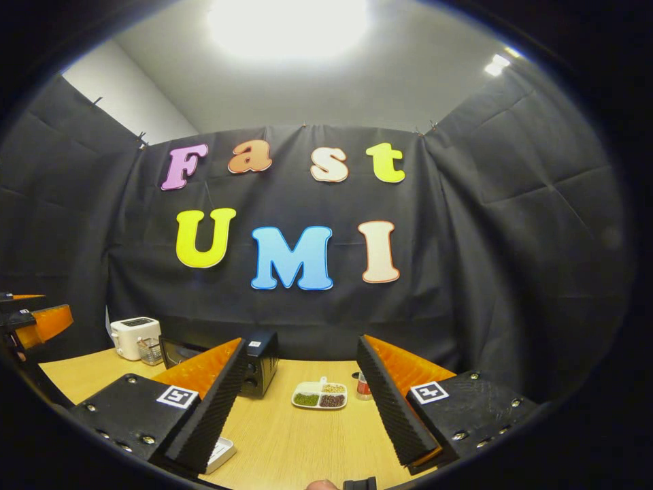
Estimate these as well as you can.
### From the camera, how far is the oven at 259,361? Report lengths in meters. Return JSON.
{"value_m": 0.463}

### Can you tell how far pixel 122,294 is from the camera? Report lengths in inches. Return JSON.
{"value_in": 29.5}

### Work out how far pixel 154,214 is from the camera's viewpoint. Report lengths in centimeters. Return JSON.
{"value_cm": 88.9}

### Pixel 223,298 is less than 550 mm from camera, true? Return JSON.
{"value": false}

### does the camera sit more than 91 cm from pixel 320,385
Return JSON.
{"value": false}

